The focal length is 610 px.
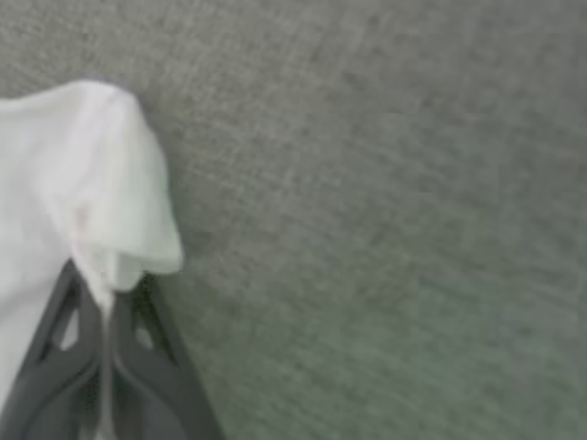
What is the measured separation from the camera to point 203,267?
0.096 meters

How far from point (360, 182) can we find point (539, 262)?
0.028 metres

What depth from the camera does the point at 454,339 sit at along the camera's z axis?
0.333ft

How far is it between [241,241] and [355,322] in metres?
0.021

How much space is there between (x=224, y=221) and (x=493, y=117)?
0.043 meters

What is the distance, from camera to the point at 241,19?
0.327 ft

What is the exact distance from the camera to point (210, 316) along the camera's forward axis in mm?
96

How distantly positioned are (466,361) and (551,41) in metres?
0.050

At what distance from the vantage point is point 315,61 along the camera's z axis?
10.1 centimetres

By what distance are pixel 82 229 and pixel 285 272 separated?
0.032 metres

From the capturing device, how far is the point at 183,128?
0.318 ft

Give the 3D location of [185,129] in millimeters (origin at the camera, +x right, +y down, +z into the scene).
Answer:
(-17, -14, 97)

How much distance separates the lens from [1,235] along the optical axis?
0.291 ft

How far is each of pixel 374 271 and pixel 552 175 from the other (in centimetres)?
3.0

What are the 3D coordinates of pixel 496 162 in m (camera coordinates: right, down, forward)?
(0.029, -0.009, 0.104)

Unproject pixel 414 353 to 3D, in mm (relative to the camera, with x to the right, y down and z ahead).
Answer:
(17, 20, 100)

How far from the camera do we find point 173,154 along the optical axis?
0.096 m

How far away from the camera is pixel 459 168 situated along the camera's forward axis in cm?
10.3
